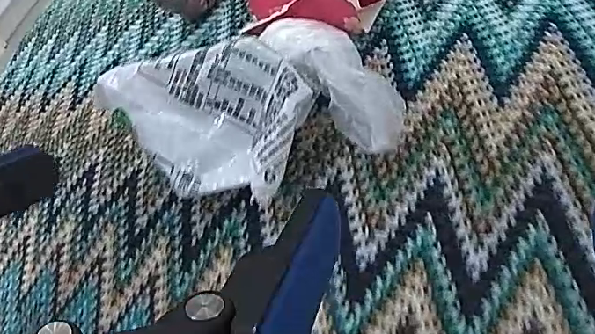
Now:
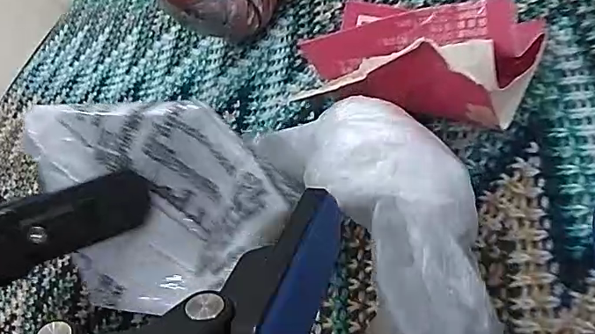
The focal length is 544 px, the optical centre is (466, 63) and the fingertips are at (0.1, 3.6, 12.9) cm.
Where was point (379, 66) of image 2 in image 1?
[296, 2]
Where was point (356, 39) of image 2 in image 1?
out of view
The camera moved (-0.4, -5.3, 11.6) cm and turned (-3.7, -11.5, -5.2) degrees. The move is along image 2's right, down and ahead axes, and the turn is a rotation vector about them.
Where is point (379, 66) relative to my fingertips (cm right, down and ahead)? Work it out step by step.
Same point in image 1: (296, 2)
Lens distortion: small
With the camera's turn undone = (296, 2) rotated by (3.7, 11.5, 5.2) degrees = (417, -41)
Parallax in y = -41 - 66 = -107 px
Pixels from centre = -41 - 63 = -104 px
Depth = (focal length × move down - pixels from centre × move ahead) / parallax = (544 × (-5.3) - (-104) × 11.6) / (-107) = (-2883.2 - (-1206.4)) / (-107) = -1676.8 / (-107) = 15.7 cm
Right of the camera = (x - centre x) × depth / focal length = (379 - 466) × 15.7 / 544 = -2.5 cm
Down from the camera = (y - centre y) × depth / focal length = (66 - 63) × 15.7 / 544 = 0.1 cm
From the fingertips = (right, down, depth) - fingertips = (-2.5, 0.1, 15.7) - (0.1, 3.6, 12.9) = (-2.6, -3.5, 2.8) cm
Would the fingertips close on that exact spot? no
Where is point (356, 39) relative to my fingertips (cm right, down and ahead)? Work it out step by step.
Same point in image 1: out of view, so can't triangulate
Estimated depth ≈ 15.9 cm
Right of the camera = (x - centre x) × depth / focal length = (356 - 466) × 15.9 / 544 = -3.2 cm
Down from the camera = (y - centre y) × depth / focal length = (39 - 63) × 15.9 / 544 = -0.7 cm
From the fingertips = (right, down, depth) - fingertips = (-3.2, -0.7, 15.9) - (0.1, 3.6, 12.9) = (-3.3, -4.3, 3.0) cm
Would the fingertips close on that exact spot? no
